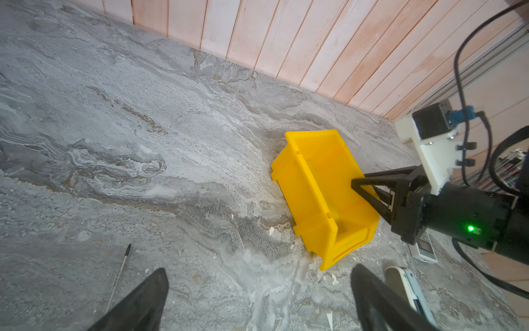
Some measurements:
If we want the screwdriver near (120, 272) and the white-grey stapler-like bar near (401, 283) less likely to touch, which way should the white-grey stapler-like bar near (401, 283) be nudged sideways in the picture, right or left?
right
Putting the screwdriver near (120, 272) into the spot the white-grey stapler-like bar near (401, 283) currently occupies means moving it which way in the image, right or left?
right
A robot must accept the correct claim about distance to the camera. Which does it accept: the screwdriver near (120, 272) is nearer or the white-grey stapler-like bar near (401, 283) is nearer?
the screwdriver is nearer
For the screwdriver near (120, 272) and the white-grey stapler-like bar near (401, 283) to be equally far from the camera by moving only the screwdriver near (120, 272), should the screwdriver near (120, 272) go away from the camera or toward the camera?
away from the camera
